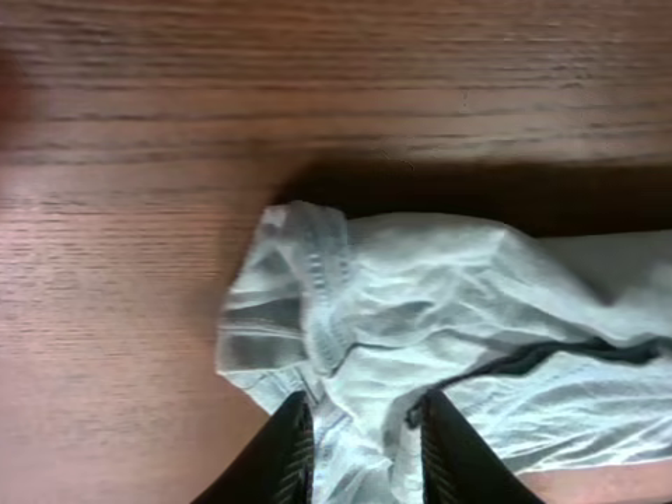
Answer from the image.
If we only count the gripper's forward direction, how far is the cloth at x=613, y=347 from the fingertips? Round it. about 2 in
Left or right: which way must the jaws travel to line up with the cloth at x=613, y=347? right
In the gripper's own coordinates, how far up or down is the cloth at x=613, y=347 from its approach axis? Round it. down 1 in
